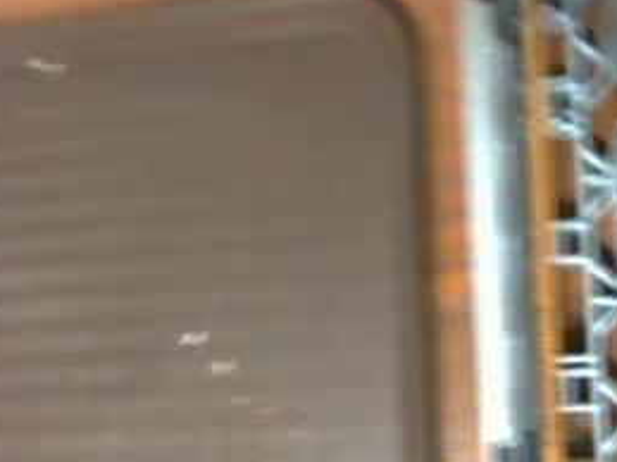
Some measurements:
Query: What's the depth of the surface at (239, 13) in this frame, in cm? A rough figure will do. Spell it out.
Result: forty-three centimetres
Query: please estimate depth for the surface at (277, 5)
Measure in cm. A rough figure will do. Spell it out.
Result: forty-two centimetres
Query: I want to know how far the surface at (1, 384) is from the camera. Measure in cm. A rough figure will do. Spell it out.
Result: forty-four centimetres
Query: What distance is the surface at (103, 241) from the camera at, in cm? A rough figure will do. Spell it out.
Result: forty-three centimetres
